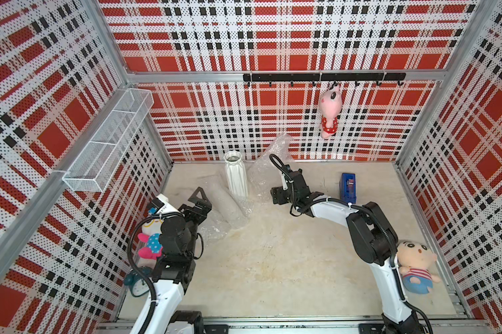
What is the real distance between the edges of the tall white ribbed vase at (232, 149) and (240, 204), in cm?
23.3
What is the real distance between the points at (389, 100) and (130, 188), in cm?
111.1
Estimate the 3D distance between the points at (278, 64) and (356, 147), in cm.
57.8
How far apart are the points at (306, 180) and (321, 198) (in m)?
0.43
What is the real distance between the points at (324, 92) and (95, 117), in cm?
81.4
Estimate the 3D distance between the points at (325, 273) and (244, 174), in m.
0.48
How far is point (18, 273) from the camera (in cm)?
54.3
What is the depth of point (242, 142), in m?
1.21
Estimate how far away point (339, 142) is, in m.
1.23
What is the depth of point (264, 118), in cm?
109.6
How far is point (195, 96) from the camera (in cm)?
99.7
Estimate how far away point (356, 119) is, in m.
1.11
